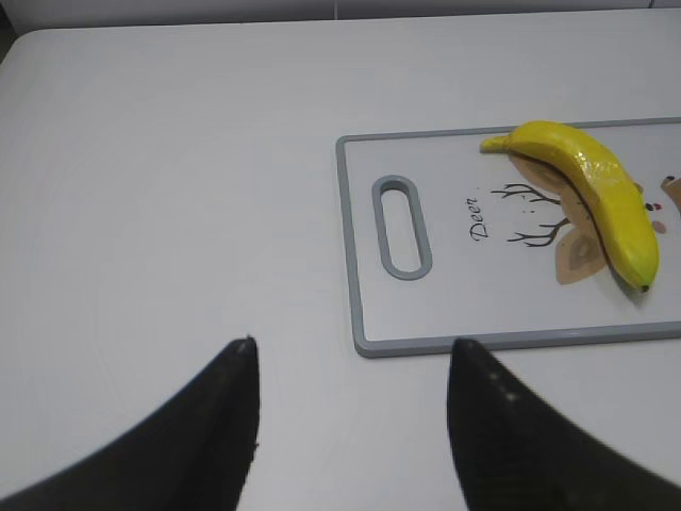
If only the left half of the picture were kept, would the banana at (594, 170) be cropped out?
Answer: yes
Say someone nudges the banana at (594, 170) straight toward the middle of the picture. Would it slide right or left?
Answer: left
